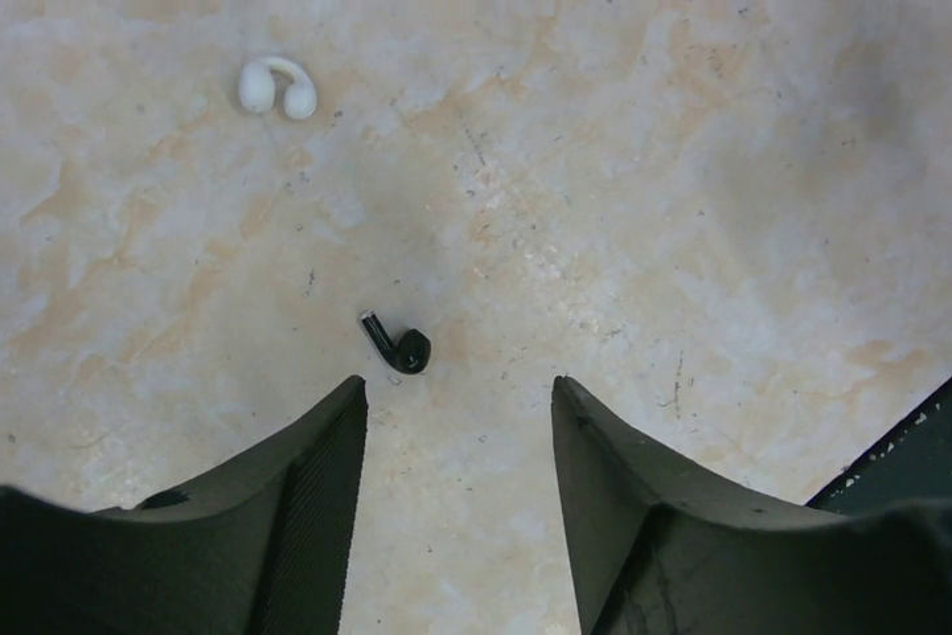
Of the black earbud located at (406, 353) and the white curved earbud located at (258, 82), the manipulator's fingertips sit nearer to the black earbud.
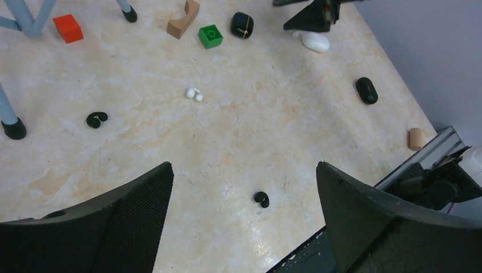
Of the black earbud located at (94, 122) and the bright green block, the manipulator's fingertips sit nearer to the black earbud.
